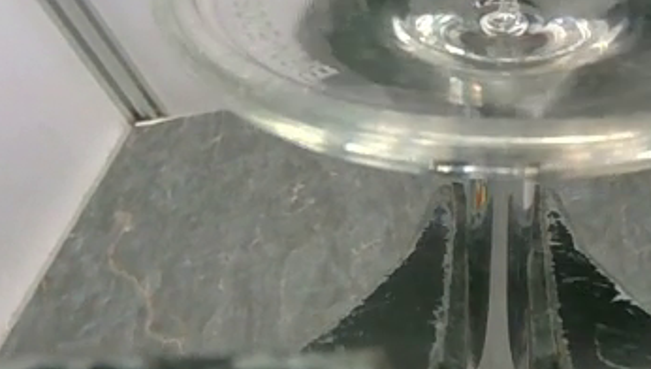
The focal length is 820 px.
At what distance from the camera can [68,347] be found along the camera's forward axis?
72.2 centimetres

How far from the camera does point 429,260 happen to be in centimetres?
10.7

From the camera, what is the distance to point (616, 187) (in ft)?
1.957

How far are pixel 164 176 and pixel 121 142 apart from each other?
98 millimetres

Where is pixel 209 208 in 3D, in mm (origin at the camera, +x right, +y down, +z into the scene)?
(-97, 19, 777)

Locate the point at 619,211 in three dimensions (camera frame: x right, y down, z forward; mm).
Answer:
(217, 22, 578)

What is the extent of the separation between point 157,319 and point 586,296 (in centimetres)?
63.9

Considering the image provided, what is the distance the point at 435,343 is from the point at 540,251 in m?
0.035

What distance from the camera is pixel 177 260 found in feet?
2.432

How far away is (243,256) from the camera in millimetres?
713

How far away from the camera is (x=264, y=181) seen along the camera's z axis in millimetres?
772

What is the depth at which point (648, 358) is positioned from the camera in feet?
0.231

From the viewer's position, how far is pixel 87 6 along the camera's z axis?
0.876 metres

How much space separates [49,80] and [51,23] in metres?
0.057

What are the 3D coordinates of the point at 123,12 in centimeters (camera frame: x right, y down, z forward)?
(-19.7, -17.6, 87.7)

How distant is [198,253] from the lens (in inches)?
29.08
